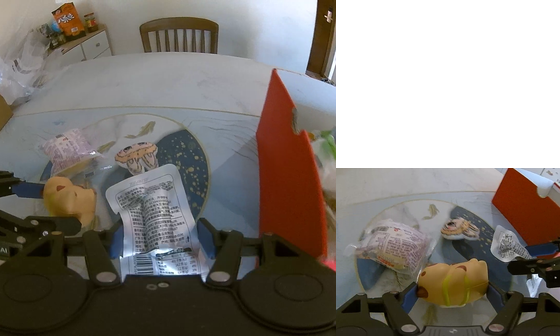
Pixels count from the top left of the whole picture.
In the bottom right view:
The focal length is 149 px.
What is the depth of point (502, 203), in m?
0.326
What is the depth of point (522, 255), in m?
0.193
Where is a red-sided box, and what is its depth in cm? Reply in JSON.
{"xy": [531, 211], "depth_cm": 26.3}
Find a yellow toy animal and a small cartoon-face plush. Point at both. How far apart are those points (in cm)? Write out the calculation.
Yellow toy animal: at (454, 282), depth ≈ 13.0 cm
Small cartoon-face plush: at (459, 230), depth ≈ 21.6 cm
Offset in the image plane ≈ 5.6 cm
Depth offset = 21.6 - 13.0 = 8.6 cm
Distance = sqrt(offset in the image plane^2 + depth offset^2) = sqrt(5.6^2 + 8.6^2) = 10.3 cm
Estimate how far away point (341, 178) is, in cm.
27.1
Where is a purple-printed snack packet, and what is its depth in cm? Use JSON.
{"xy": [392, 246], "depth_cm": 14.8}
